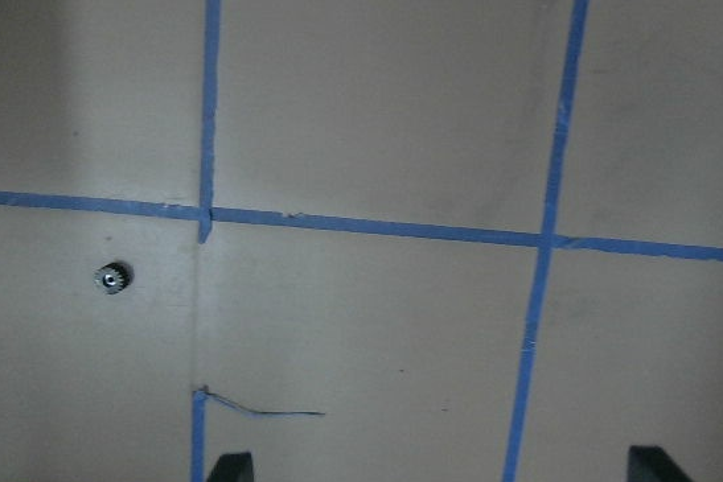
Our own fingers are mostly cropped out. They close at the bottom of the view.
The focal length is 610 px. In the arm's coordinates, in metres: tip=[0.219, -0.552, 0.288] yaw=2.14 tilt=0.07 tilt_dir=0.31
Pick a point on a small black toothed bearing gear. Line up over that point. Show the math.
Small black toothed bearing gear: pixel (114, 276)
Going straight down, the gripper lands at: (415, 260)
Error right in the image ≈ -0.219 m
Error up in the image ≈ -0.007 m
Image right, in the arm's axes = (cos(yaw), sin(yaw)) = (cos(2.14), sin(2.14)) = (-0.539, 0.842)
Image up, in the arm's axes = (-sin(yaw), cos(yaw)) = (-0.842, -0.539)
Move = error right × image right + error up × image up = -0.219 × (-0.539, 0.842) + (-0.007) × (-0.842, -0.539) = (0.124, -0.181) m
Target = tip + move = (0.219, -0.552) + (0.124, -0.181) = (0.343, -0.733) m
Length of the move = √(0.124² + (-0.181)²) = 0.219 m
Lined up to begin with (within 0.02 m)? 0.219 ≥ 0.02, so no
